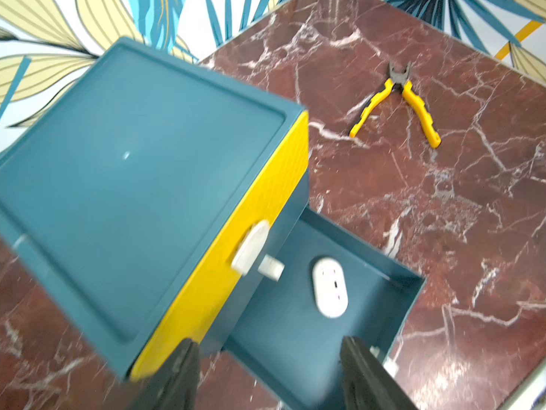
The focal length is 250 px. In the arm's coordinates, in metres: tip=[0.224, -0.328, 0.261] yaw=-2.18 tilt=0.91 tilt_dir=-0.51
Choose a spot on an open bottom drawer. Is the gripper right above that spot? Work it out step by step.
Open bottom drawer: pixel (404, 305)
Spot straight below the gripper: (294, 335)
Offset right in the image ~ 0.129 m
Offset up in the image ~ 0.030 m
Image right, in the arm's axes = (cos(yaw), sin(yaw)) = (cos(-2.18), sin(-2.18)) = (-0.572, -0.820)
Image up, in the arm's axes = (-sin(yaw), cos(yaw)) = (0.820, -0.572)
Move = offset right * image right + offset up * image up = 0.129 * (-0.572, -0.820) + 0.030 * (0.820, -0.572) = (-0.049, -0.123) m
Target = tip + move = (0.224, -0.328) + (-0.049, -0.123) = (0.175, -0.451) m
Length of the move = sqrt((-0.049)**2 + (-0.123)**2) = 0.132 m
Lined up (within 0.02 m)? 0.132 >= 0.02, so no
